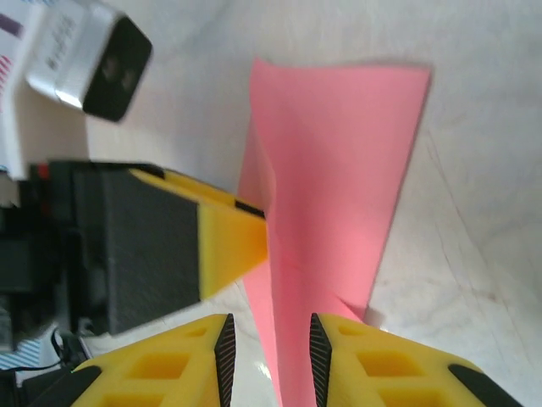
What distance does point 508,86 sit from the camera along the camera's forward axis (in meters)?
0.10

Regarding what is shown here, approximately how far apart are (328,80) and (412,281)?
3.60 inches

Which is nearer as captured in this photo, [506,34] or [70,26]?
[506,34]

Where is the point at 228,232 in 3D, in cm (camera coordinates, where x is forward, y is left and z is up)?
(12.3, 1.4, -1.0)

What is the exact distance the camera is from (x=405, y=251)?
0.407 ft

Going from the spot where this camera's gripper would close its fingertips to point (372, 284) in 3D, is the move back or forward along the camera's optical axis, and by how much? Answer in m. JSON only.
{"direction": "forward", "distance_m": 0.042}

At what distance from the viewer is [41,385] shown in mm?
396

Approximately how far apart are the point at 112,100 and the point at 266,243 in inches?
3.72

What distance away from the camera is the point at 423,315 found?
12.0 centimetres

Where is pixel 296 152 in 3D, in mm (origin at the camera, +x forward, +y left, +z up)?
(162, -15, 25)

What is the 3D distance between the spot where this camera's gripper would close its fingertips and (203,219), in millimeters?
45

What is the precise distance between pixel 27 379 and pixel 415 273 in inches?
19.12

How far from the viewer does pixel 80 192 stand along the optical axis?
0.389 ft

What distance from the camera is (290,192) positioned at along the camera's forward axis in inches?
6.53

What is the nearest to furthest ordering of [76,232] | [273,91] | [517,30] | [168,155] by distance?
[517,30] < [76,232] < [273,91] < [168,155]

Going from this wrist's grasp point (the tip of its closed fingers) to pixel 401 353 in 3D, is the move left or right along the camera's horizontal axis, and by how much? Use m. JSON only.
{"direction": "right", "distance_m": 0.026}

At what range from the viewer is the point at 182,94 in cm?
24.1

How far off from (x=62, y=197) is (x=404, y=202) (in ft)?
0.42

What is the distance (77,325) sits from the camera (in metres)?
0.12

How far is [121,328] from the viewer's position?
0.391 feet

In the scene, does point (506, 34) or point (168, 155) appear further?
point (168, 155)

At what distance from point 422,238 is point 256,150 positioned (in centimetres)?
9.9

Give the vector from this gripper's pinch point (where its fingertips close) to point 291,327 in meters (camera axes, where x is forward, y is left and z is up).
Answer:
(0.073, -0.011, -0.026)

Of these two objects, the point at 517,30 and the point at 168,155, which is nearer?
the point at 517,30

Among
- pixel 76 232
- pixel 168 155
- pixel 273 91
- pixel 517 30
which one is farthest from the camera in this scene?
pixel 168 155

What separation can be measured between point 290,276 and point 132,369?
10.9 centimetres

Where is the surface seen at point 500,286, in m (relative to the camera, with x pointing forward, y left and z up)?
(0.102, -0.072, -0.025)
